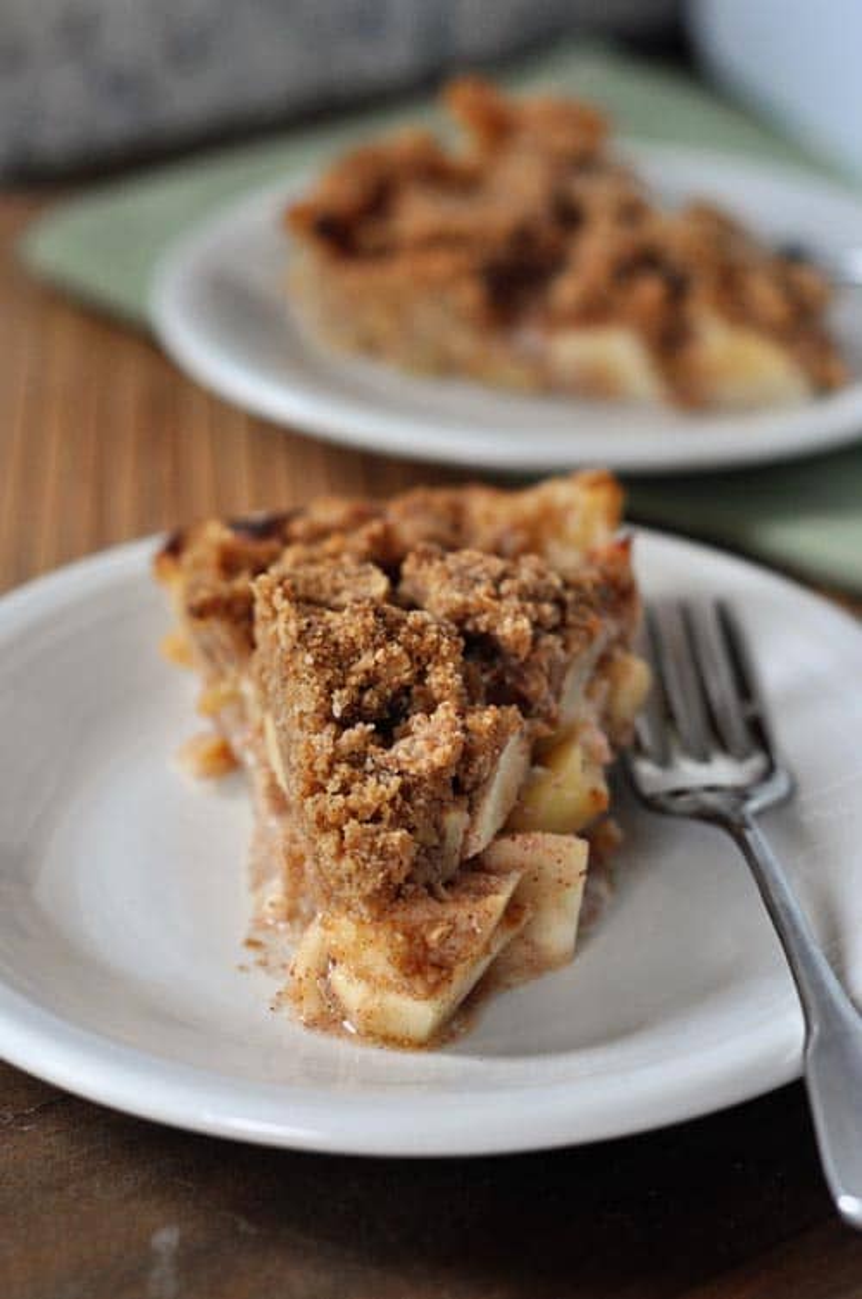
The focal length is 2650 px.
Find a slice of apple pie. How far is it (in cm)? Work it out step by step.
Position in the image: (414, 732)
Edges: (409, 1042), (419, 494)
Apparent size = √((419 - 409)² + (1042 - 494)²) = 548 px
Actual size ≈ 9.2 cm
Distance from the camera = focal length · actual size / apparent size = 2650 · 9.2 / 548 = 44.5 cm
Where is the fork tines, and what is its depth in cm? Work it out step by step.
Position in the image: (700, 685)
Edges: (685, 602), (712, 754)
Apparent size = √((712 - 685)² + (754 - 602)²) = 154 px
Actual size ≈ 2.8 cm
Distance from the camera = focal length · actual size / apparent size = 2650 · 2.8 / 154 = 48.2 cm
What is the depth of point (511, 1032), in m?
0.42
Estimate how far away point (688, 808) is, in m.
0.46
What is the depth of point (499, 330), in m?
0.65
